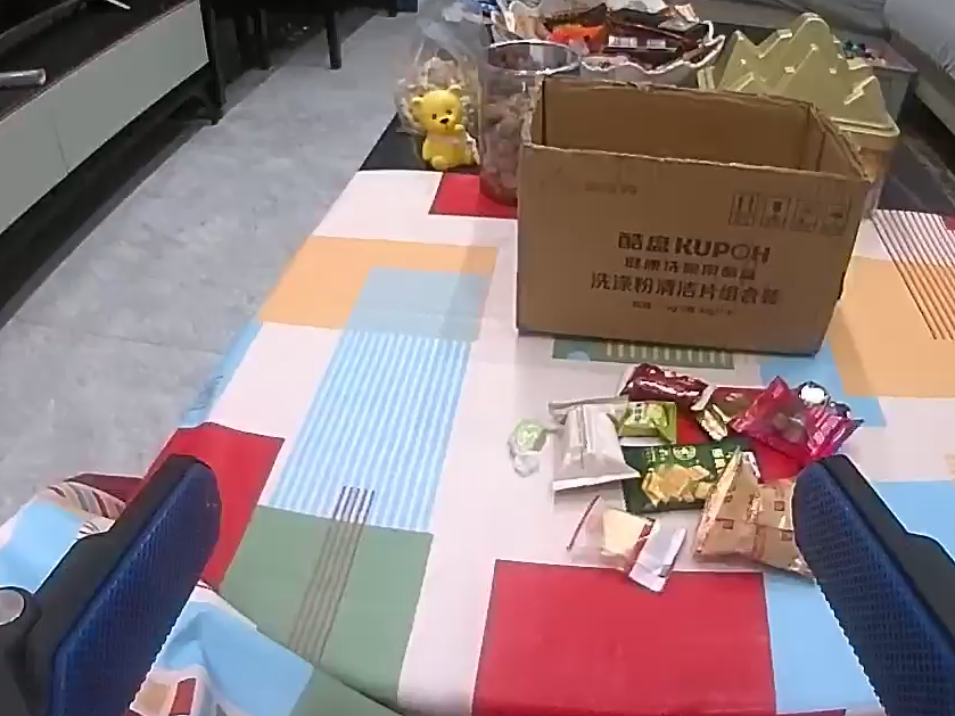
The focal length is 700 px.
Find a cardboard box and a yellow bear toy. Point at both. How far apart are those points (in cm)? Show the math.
Cardboard box: pixel (675, 214), depth ~ 44.2 cm
Yellow bear toy: pixel (435, 112), depth ~ 71.8 cm
Difference in the image plane ~ 22.2 cm
Depth difference = 71.8 - 44.2 = 27.6 cm
Straight-line distance = sqrt(difference in the image plane**2 + depth difference**2) = sqrt(22.2**2 + 27.6**2) = 35.4 cm
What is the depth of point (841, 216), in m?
0.423
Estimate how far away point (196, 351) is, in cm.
110.3
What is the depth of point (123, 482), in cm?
40.7
